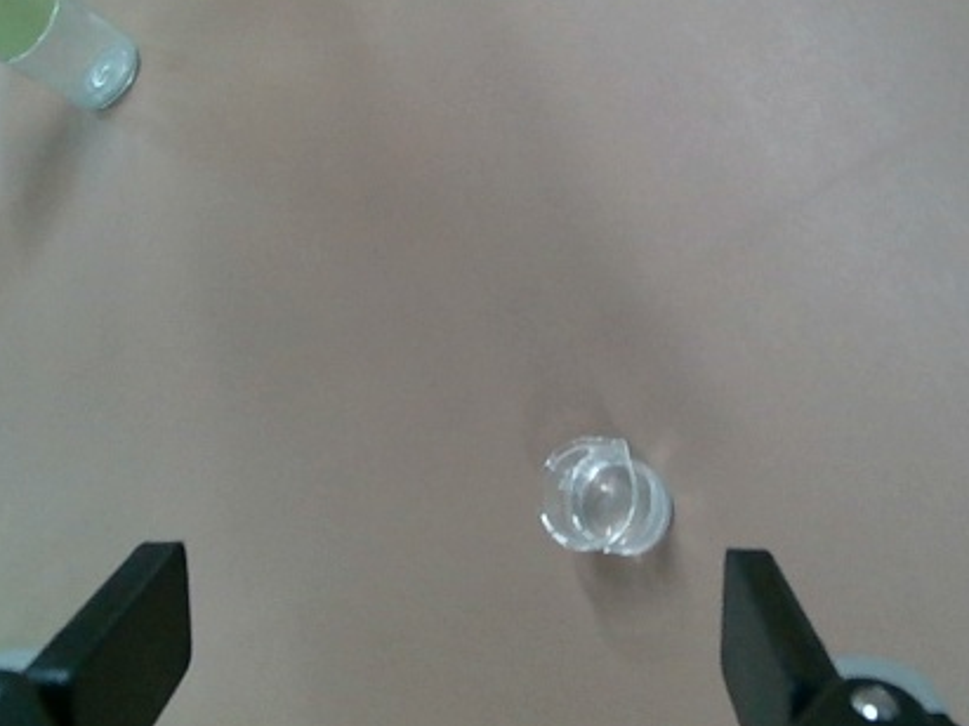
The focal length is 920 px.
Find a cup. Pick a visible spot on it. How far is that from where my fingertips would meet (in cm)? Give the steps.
Where the fingertips would meet: at (464, 569), depth ≈ 16.4 cm
Cup: at (604, 503), depth ≈ 41.6 cm
Forward = object depth - fingertip depth = 41.6 - 16.4 = 25.2 cm
Right of the fingertips ≈ 4.8 cm
Down from the fingertips ≈ 6.1 cm
Straight-line distance = √(forward² + right² + down²) = √(25.2² + 4.8² + 6.1²) = 26.4 cm
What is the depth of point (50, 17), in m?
0.69
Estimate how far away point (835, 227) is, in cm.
45.3
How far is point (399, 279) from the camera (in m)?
0.56
